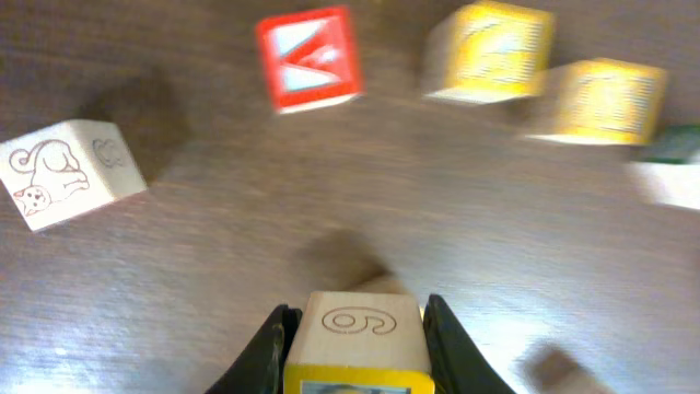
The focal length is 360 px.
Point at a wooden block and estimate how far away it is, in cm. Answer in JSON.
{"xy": [356, 349], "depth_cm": 7.1}
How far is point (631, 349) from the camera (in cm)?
21.5
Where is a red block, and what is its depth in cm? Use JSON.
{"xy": [308, 57], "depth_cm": 13.1}
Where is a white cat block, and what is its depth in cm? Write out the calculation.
Location: (71, 169)
Opposite edges: (52, 125), (84, 213)
Apparent size = sqrt((84 - 52)**2 + (213 - 125)**2) = 94 px
True size ~ 3.3 cm
Distance = focal length * true size / apparent size = 360 * 3.3 / 94 = 12.6 cm
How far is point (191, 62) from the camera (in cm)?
15.6
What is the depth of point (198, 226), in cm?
16.6
